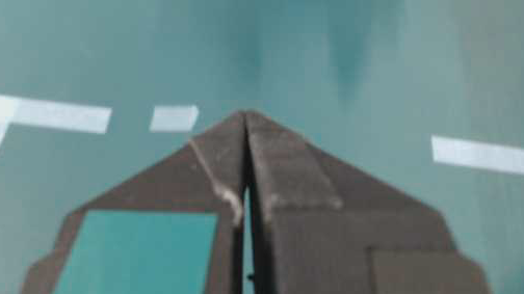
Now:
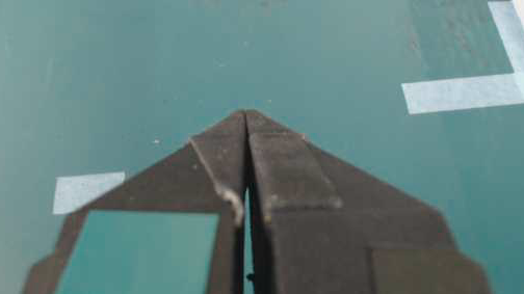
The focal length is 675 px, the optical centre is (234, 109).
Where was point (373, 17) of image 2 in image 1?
out of view
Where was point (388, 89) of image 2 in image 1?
out of view
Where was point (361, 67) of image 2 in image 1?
out of view
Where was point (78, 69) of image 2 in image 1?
out of view
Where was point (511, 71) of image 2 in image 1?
out of view
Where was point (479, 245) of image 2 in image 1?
out of view
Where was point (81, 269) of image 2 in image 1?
on the gripper
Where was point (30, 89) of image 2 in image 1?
out of view
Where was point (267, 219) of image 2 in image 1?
on the gripper
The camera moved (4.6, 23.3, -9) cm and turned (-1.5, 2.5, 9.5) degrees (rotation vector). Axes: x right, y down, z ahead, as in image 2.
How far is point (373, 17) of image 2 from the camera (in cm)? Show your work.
Match in image 1: out of view, so can't triangulate
Depth ≈ 34.4 cm
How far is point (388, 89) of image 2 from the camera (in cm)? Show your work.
Match in image 1: out of view, so can't triangulate
Depth ≈ 31.4 cm
